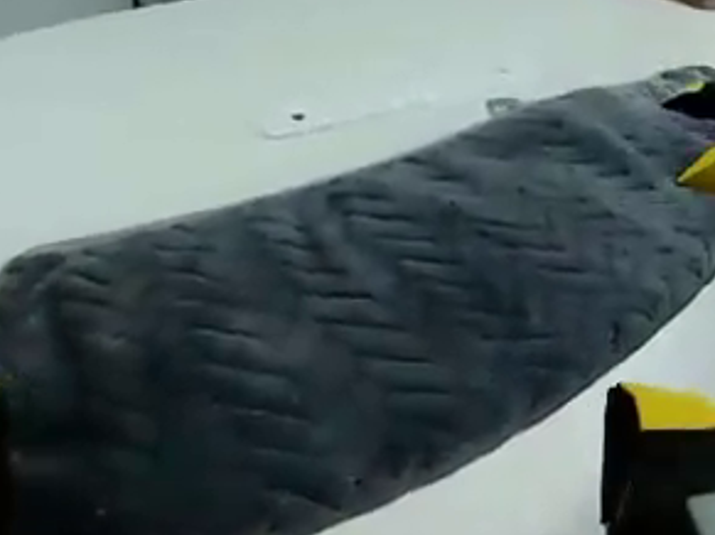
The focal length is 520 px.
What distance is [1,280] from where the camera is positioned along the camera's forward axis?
0.196m

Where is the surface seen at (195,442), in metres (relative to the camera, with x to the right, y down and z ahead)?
(-0.049, 0.057, 0.153)

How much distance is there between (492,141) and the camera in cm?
31.0

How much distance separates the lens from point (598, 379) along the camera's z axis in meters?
0.191

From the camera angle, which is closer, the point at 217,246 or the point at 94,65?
the point at 217,246

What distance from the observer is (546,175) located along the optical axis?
0.288 m

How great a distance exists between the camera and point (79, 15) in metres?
1.972

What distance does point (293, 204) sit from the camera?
0.872 feet

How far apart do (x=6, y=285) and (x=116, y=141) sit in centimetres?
18.4

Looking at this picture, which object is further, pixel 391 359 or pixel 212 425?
pixel 391 359

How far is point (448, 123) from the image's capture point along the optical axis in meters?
0.374

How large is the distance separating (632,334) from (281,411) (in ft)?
0.477

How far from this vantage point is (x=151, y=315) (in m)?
0.194

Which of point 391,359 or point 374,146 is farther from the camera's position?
point 374,146

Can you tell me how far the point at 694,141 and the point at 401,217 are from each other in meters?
0.248

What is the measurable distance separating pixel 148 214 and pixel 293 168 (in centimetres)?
9.5

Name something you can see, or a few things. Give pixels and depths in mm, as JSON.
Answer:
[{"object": "thin white strip", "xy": [367, 104], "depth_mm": 402}, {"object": "grey quilted towel", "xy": [342, 315], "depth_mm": 203}, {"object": "white table", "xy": [146, 143], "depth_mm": 343}]

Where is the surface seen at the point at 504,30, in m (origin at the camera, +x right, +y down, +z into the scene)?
(0.203, -0.303, 0.617)
